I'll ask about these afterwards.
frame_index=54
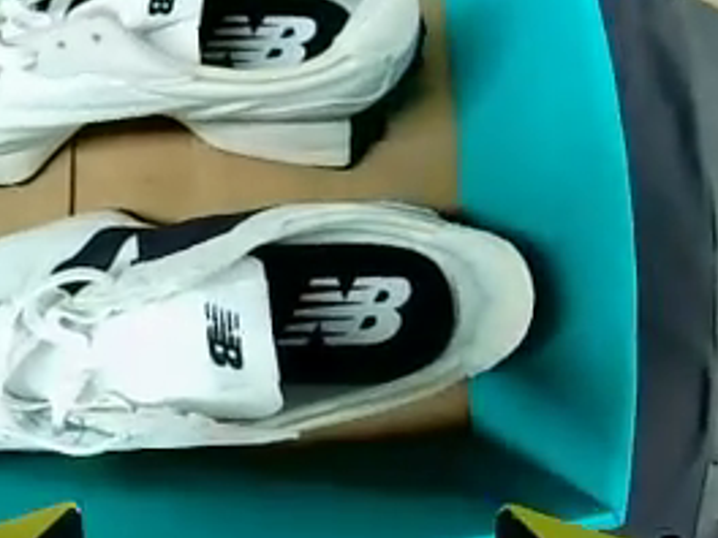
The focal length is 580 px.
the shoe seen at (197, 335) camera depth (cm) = 18.4
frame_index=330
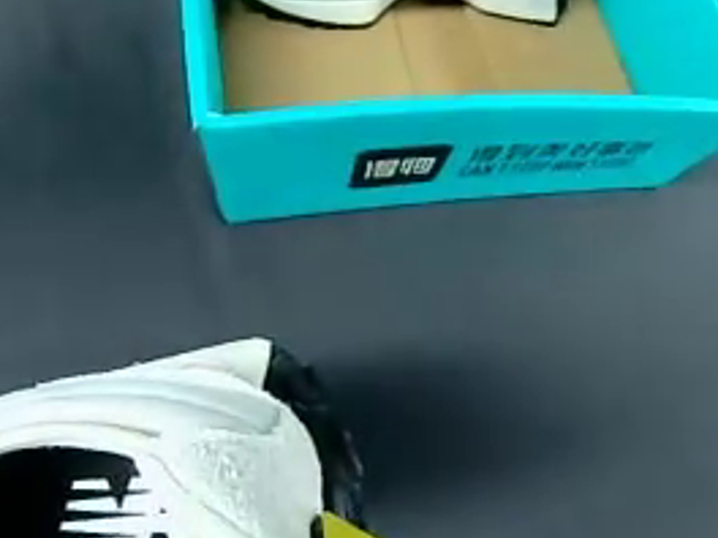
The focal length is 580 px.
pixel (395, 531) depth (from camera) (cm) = 35.6
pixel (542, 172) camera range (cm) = 37.9
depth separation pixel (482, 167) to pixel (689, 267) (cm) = 7.6
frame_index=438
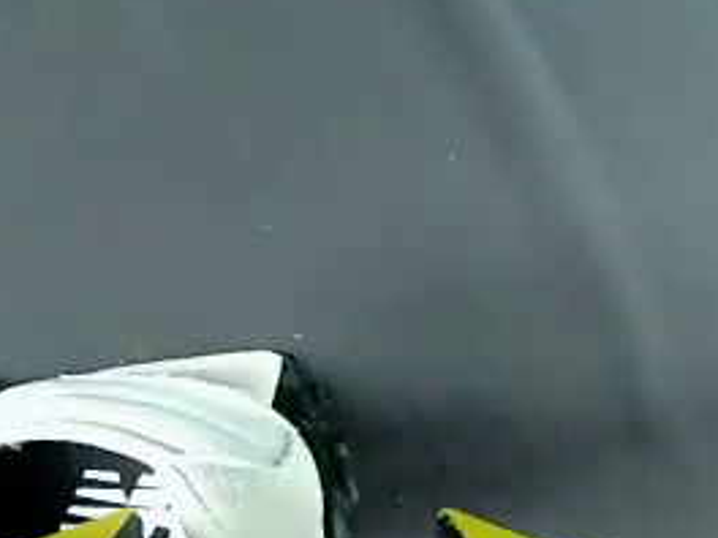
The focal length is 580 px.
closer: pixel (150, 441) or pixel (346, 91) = pixel (150, 441)
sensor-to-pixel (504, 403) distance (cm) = 20.5
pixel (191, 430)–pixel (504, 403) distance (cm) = 12.9
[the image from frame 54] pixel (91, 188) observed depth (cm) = 27.1
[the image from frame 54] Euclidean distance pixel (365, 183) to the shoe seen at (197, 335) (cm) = 14.8
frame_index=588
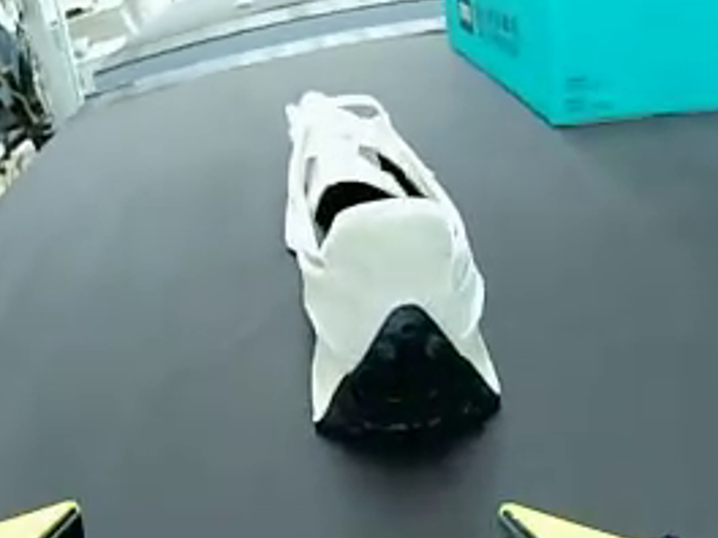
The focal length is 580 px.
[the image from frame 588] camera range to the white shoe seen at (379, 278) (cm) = 22.1
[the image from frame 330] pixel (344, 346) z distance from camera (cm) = 37.9
